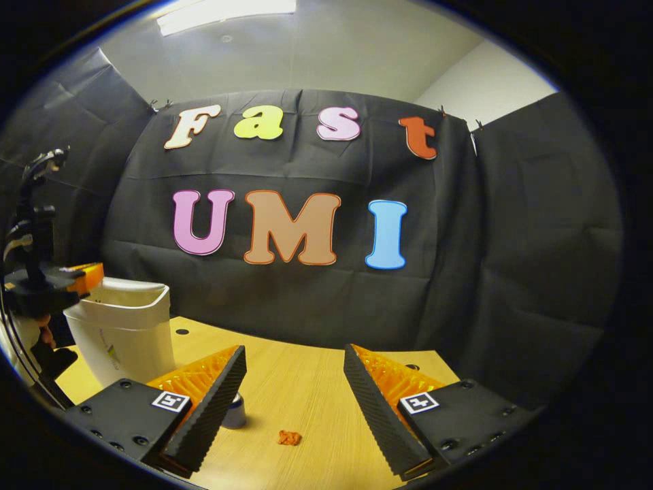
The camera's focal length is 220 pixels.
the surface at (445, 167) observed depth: 874 millimetres.
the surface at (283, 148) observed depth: 873 millimetres.
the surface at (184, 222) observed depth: 821 millimetres.
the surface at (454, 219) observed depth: 858 millimetres.
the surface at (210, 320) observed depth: 811 millimetres.
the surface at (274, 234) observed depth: 837 millimetres.
